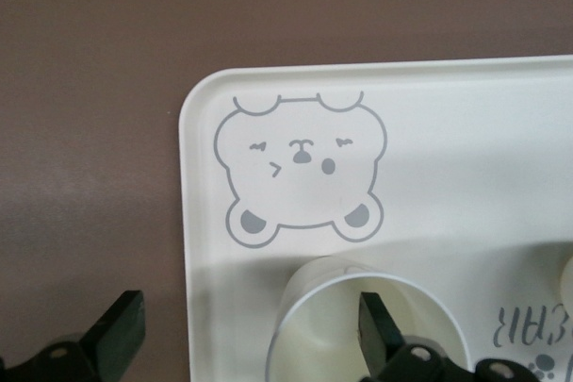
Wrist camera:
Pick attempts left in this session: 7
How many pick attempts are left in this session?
There are 7 pick attempts left.
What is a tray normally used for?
carrying or holding items
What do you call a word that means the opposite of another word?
an antonym
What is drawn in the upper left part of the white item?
an upside-down cartoon bear face
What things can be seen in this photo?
white tray, white cup, black gripper fingers, brown surface
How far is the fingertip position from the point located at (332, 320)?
Approx. 73 millimeters.
